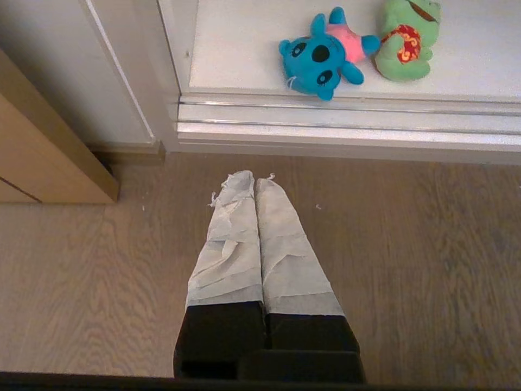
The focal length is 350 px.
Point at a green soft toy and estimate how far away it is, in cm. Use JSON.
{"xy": [415, 33], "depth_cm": 67.6}
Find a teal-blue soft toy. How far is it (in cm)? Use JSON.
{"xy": [319, 56], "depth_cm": 65.6}
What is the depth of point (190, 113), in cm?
74.2
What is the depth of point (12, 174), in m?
0.582
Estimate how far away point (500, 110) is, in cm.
70.7
